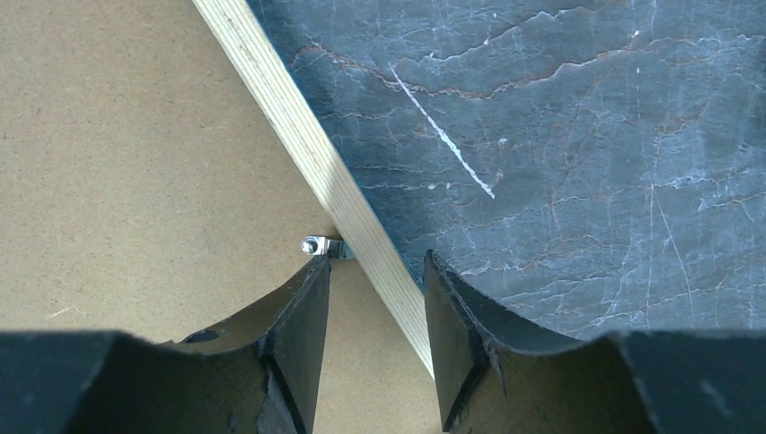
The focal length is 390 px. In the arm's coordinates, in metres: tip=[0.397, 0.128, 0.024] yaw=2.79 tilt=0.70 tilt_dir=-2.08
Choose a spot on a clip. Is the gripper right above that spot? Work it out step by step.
Clip: pixel (321, 245)
Spot straight below the gripper: (375, 259)
Gap right in the picture ~ -0.021 m
Gap up in the picture ~ 0.006 m
Picture right, in the arm's axes = (cos(yaw), sin(yaw)) = (cos(2.79), sin(2.79)) = (-0.939, 0.344)
Picture up, in the arm's axes = (-sin(yaw), cos(yaw)) = (-0.344, -0.939)
Move = gap right * picture right + gap up * picture up = -0.021 * (-0.939, 0.344) + 0.006 * (-0.344, -0.939) = (0.018, -0.013) m
Target = tip + move = (0.397, 0.128) + (0.018, -0.013) = (0.415, 0.115) m
Distance to move = sqrt(0.018**2 + (-0.013)**2) = 0.022 m
Lined up (within 0.02 m)? 0.022 >= 0.02, so no
